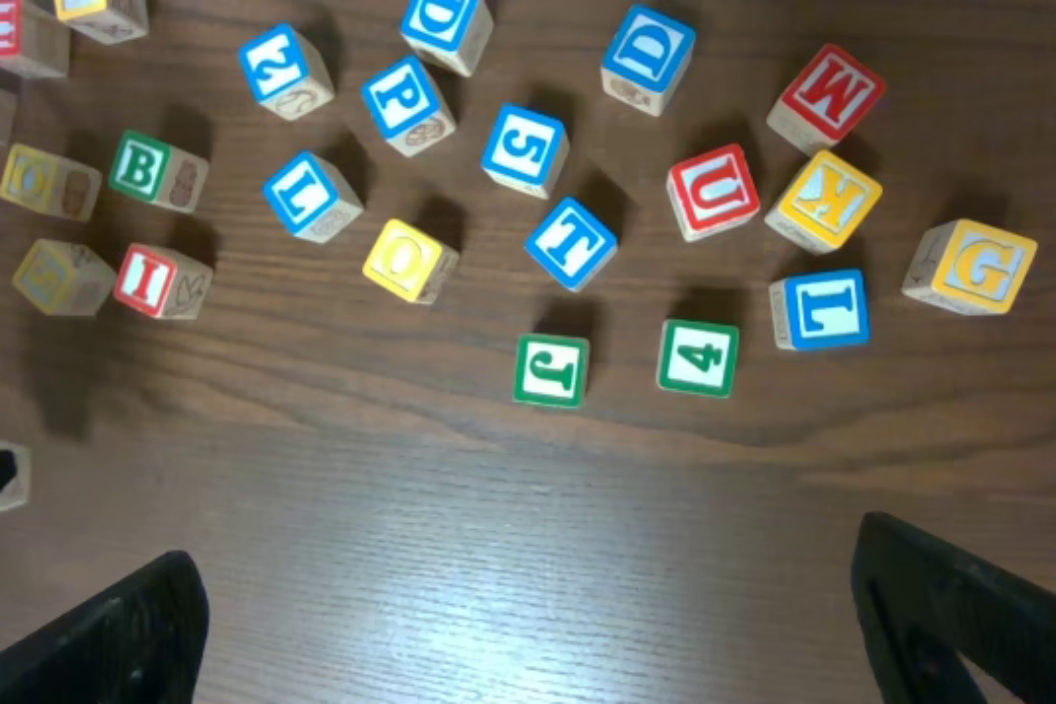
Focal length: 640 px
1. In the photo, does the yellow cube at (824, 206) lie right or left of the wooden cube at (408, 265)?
right
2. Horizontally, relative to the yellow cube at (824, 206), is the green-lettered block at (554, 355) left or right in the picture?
left
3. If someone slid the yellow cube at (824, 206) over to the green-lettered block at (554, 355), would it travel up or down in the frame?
down
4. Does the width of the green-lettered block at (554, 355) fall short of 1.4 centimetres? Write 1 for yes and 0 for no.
0
